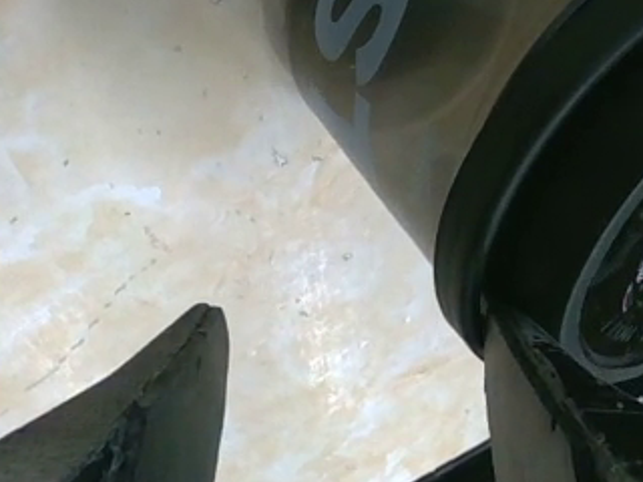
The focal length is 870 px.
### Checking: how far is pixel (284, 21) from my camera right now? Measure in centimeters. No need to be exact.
21cm

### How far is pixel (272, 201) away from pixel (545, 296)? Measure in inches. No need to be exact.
5in

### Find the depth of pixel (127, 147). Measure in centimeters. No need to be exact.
21cm

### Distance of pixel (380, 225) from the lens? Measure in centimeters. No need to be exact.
27cm

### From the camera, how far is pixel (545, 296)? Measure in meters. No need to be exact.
0.13m

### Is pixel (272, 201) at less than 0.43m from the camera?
yes

